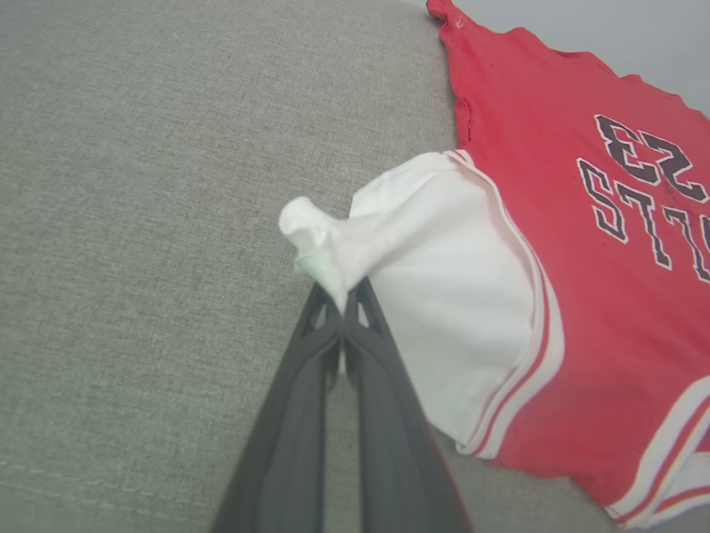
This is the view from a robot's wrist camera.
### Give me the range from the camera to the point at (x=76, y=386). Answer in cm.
13.2 centimetres.

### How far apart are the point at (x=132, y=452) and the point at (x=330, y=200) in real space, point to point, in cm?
13.5 centimetres.

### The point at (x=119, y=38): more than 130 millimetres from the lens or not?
Yes.

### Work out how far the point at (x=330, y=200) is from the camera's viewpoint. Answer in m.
0.187 metres.

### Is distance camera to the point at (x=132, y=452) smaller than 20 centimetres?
Yes.

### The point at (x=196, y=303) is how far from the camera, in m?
0.151 metres.

